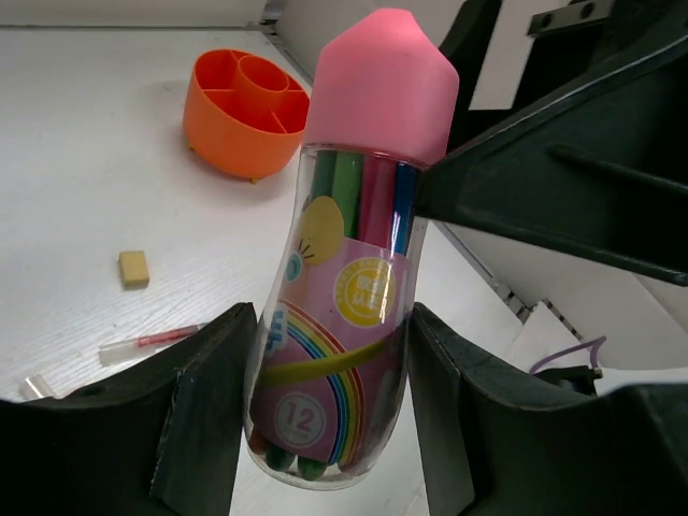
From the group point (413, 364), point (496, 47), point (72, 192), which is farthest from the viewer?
point (496, 47)

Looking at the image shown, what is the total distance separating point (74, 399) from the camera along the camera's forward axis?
0.063 metres

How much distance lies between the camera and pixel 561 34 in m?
0.176

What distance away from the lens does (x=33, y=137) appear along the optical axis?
429 mm

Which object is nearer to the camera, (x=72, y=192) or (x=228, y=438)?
(x=228, y=438)

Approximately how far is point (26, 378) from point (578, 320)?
2.417 ft

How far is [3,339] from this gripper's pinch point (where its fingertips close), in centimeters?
31.6

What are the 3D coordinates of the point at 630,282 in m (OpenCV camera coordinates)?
(0.428, 0.027, 0.628)

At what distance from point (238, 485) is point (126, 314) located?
179 millimetres

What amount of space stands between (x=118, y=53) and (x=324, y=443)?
2.058 ft

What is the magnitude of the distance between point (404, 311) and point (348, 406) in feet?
0.099

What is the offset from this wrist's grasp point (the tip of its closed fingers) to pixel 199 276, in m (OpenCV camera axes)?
(-0.147, -0.003, 0.284)

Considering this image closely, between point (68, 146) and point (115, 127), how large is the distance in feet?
0.204

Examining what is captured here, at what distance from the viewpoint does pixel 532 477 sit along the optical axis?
0.054m

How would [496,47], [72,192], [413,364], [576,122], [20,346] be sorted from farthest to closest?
[496,47]
[72,192]
[20,346]
[413,364]
[576,122]

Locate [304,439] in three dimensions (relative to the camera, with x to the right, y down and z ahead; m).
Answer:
(-0.011, 0.046, 0.110)

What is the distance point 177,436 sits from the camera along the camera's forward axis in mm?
79

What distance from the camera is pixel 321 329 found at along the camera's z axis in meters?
0.109

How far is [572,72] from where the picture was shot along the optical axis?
17.2 centimetres

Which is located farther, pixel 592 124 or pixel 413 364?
pixel 413 364

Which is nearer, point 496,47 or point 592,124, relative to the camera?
point 592,124

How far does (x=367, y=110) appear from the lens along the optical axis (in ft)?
0.340

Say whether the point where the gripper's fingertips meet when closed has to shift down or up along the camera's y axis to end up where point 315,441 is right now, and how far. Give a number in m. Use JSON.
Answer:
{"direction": "down", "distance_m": 0.030}

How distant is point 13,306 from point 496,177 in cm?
39.3

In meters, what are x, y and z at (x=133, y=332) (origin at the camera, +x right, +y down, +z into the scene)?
(-0.190, 0.061, 0.372)

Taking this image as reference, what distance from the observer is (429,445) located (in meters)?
0.106

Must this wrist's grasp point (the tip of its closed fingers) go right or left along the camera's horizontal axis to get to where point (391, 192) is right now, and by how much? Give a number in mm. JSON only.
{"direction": "right", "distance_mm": 17}
